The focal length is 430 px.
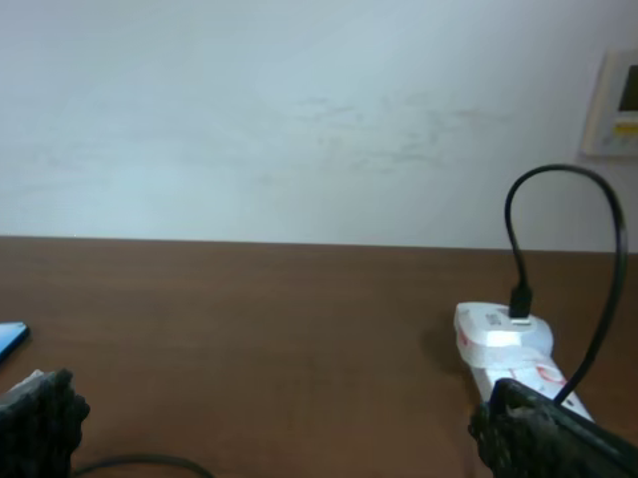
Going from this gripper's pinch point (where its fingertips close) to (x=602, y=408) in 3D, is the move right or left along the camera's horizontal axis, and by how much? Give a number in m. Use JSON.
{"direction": "right", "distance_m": 0.239}

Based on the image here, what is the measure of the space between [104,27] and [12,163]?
256 millimetres

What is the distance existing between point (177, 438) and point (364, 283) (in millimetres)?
299

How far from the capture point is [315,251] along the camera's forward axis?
630 millimetres

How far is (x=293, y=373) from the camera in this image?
39.2 cm

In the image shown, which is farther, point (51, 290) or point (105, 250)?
point (105, 250)

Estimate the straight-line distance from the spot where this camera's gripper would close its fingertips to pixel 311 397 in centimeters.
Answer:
28.9

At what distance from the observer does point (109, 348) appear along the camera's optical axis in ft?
1.356

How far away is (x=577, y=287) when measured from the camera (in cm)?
55.7

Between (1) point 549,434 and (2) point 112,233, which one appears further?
(2) point 112,233

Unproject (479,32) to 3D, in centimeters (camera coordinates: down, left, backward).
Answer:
(-25.3, -19.5, -54.0)

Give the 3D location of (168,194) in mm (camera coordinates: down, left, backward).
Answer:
(-66, 225, -628)

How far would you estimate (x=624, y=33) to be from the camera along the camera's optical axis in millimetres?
539

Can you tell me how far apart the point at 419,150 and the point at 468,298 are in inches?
8.19

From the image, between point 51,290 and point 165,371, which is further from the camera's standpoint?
point 51,290

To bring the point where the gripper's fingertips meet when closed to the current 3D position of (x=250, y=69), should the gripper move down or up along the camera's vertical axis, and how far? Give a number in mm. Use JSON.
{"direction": "up", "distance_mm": 257}

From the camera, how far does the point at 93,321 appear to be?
0.452 meters

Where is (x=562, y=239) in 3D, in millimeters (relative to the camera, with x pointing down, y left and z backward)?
(1, -350, -647)

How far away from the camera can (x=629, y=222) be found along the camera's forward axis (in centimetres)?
63.3

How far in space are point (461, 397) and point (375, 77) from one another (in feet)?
1.292

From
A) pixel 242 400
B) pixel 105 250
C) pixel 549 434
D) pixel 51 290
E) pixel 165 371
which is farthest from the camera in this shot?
pixel 105 250

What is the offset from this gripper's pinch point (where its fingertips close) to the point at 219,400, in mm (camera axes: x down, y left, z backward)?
(102, 76, -264)

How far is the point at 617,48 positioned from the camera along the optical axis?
1.788 ft

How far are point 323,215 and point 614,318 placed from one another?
1.207ft

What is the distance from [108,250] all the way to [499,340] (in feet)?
1.739

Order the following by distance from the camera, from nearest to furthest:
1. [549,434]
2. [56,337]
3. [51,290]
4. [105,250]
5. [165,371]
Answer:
[549,434] → [165,371] → [56,337] → [51,290] → [105,250]

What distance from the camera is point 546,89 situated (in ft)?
1.855
